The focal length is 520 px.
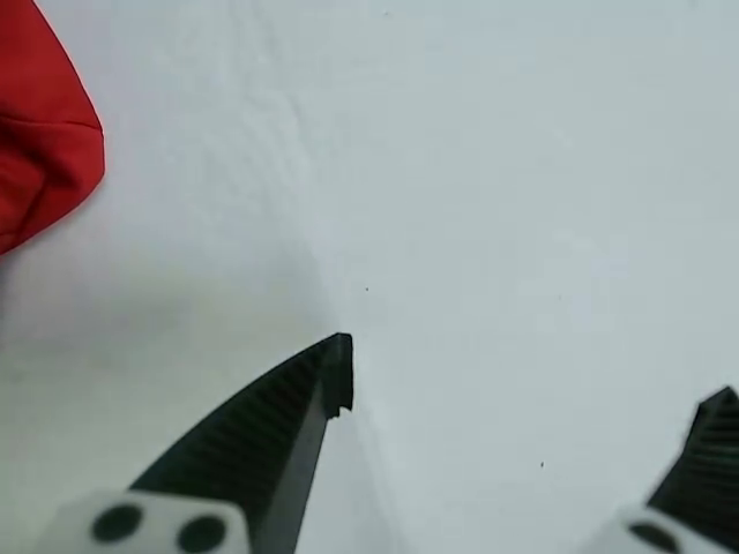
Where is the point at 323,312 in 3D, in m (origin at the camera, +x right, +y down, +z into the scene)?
(-0.026, 0.015, 0.228)

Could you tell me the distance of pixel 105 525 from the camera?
7.1cm

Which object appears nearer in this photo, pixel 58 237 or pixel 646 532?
pixel 646 532

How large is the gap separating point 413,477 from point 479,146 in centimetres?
15.1

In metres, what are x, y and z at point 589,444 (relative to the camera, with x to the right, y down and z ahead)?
(0.095, 0.077, 0.239)

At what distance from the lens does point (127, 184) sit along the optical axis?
0.220 metres

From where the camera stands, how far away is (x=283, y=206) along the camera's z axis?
22.6 cm

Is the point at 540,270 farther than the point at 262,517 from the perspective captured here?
Yes

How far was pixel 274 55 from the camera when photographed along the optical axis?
0.226 m

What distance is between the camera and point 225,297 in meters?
0.224

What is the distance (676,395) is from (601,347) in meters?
0.043

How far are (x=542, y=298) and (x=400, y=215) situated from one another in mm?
75

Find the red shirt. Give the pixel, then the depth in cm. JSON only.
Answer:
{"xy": [42, 139], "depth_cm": 19.6}

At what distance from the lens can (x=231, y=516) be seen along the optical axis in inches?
2.94

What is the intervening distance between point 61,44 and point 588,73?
0.753 ft

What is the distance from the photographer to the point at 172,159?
0.222 metres

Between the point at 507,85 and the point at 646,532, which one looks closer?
the point at 646,532

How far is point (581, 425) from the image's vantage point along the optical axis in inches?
9.41
